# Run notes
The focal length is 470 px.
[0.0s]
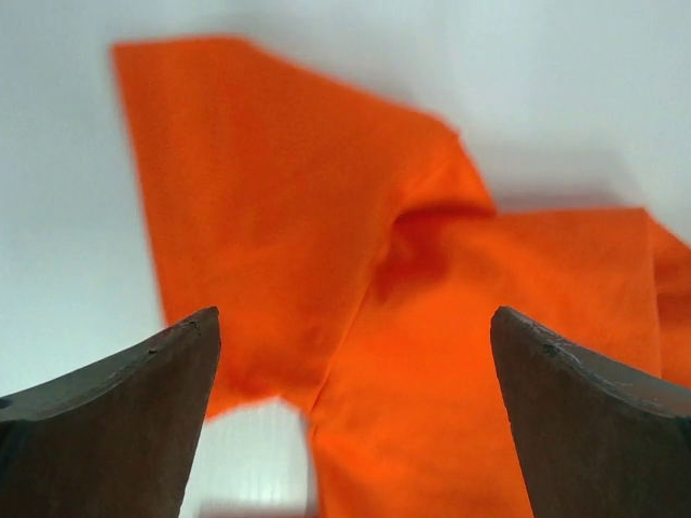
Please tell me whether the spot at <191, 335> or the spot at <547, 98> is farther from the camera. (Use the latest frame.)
the spot at <547, 98>

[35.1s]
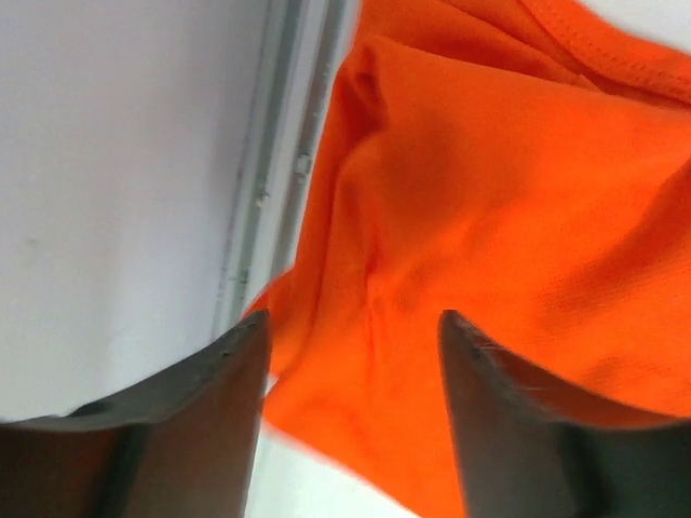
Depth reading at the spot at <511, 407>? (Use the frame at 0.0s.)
12.8 centimetres

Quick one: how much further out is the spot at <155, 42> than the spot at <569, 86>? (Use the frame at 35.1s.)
3.5 centimetres

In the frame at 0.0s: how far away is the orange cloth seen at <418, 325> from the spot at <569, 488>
12.0 centimetres

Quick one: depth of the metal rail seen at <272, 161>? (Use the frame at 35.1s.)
23.5 centimetres

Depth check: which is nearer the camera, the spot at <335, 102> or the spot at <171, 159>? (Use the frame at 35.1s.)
the spot at <335, 102>

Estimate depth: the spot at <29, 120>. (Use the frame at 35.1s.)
16.2 centimetres

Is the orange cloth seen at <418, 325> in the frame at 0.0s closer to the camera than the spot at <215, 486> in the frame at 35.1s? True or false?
false

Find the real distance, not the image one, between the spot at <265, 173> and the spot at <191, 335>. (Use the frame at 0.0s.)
9.4 centimetres

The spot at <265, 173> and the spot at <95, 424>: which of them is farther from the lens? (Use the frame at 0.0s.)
the spot at <265, 173>

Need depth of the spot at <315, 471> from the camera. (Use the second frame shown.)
26.7 centimetres

